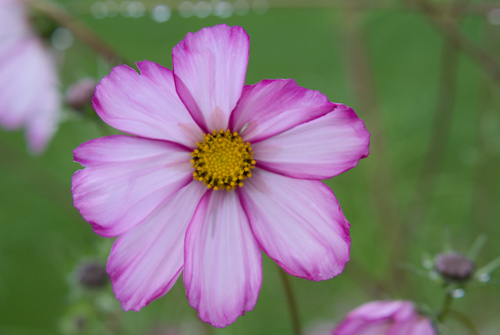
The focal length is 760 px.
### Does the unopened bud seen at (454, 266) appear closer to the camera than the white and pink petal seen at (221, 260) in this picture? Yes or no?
no

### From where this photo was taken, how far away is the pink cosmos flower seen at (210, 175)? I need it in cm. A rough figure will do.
Approximately 19 centimeters.

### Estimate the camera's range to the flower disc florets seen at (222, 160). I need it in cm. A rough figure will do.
That's 19 centimeters.

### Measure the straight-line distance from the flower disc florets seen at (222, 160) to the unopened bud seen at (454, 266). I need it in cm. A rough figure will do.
Somewhere around 7 centimeters.

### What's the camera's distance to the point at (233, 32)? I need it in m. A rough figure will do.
Somewhere near 0.17 meters.

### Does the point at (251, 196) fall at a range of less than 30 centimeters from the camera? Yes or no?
yes

